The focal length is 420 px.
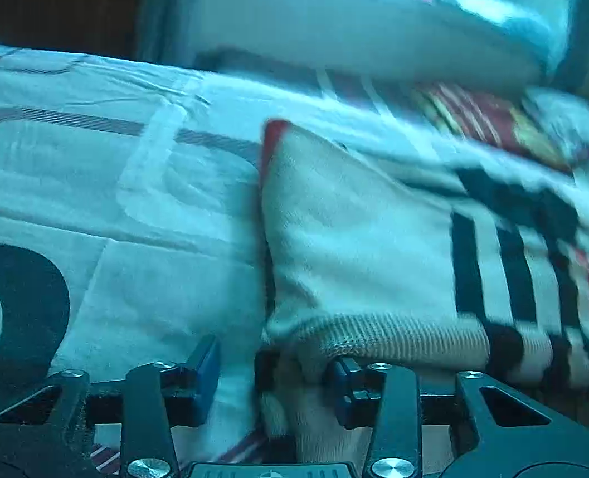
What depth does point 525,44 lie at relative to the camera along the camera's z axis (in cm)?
171.2

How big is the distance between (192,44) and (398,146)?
147.1 centimetres

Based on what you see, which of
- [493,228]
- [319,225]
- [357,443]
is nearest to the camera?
[357,443]

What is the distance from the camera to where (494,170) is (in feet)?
1.28

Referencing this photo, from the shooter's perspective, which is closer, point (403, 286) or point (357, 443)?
point (357, 443)

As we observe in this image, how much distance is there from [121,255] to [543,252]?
0.26 meters

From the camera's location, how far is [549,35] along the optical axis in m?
1.84

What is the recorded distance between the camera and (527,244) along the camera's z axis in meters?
0.26

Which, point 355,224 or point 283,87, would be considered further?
point 283,87

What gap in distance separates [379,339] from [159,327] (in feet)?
0.28

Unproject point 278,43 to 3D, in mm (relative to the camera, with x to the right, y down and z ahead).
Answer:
(-60, -848, 1657)

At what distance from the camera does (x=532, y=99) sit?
1.64m

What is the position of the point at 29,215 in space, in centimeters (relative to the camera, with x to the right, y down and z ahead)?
(-13.5, -1.3, 18.1)

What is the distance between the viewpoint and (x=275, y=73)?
150.2cm

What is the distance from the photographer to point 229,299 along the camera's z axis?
178mm

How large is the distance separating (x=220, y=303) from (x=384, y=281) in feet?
0.25

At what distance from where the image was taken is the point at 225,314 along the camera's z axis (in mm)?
172

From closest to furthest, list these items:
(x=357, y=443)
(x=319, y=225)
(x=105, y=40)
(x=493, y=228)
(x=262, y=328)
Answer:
(x=357, y=443) → (x=262, y=328) → (x=319, y=225) → (x=493, y=228) → (x=105, y=40)

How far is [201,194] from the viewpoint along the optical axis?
9.26 inches

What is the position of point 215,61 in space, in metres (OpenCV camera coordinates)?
(-0.316, -0.733, 1.580)

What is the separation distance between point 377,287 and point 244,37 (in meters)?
1.71

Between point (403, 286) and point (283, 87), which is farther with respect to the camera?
point (283, 87)

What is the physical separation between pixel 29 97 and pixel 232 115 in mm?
174
